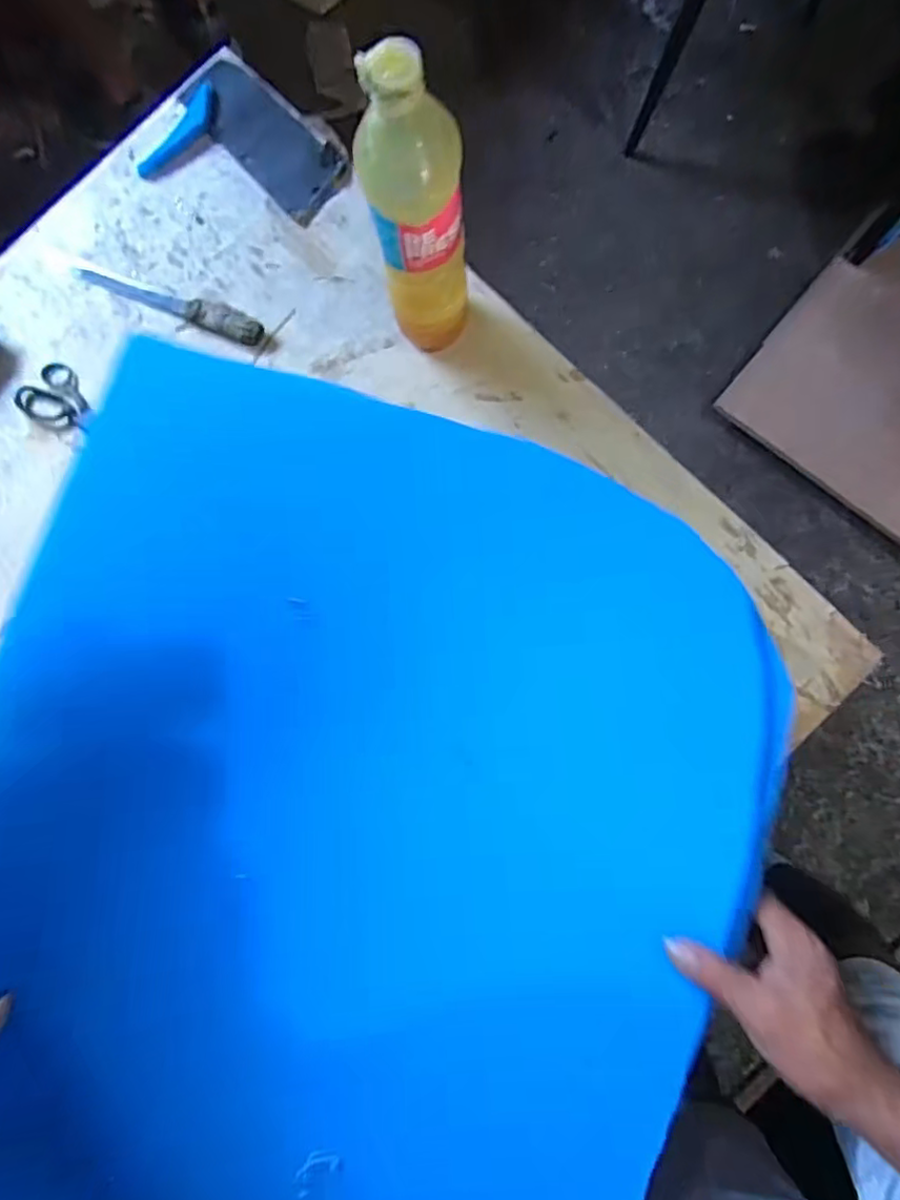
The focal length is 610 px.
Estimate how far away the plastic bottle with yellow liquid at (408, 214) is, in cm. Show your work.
Opposite edges: (404, 37), (413, 345)
Real span across the view ≈ 25.3 cm
Apparent span = sqrt((413 - 404)^2 + (345 - 37)^2) = 308 px
Depth = focal length * real span / apparent span = 610 * 25.3 / 308 = 50.1 cm
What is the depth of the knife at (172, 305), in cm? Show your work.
Opposite edges: (77, 265), (265, 336)
Real span across the view ≈ 22.0 cm
Apparent span = sqrt((265 - 77)^2 + (336 - 265)^2) = 201 px
Depth = focal length * real span / apparent span = 610 * 22.0 / 201 = 66.8 cm
